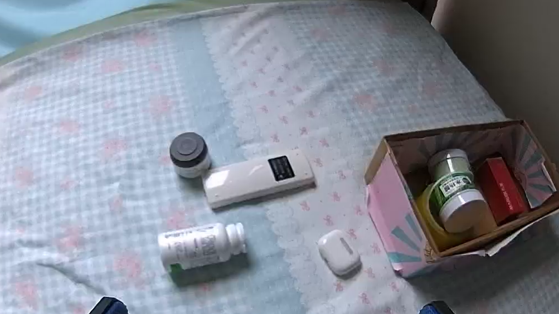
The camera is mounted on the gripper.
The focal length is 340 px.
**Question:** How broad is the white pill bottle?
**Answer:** Probably around 48 mm.

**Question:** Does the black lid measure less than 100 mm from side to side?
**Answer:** Yes

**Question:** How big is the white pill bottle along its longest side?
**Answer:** It measures roughly 103 mm.

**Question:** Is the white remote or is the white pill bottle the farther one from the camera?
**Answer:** Probably the white remote.

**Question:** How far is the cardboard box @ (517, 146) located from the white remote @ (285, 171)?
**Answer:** That's roughly 428 mm.

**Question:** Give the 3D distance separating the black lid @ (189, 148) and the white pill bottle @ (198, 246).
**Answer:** Looks like 142 mm.

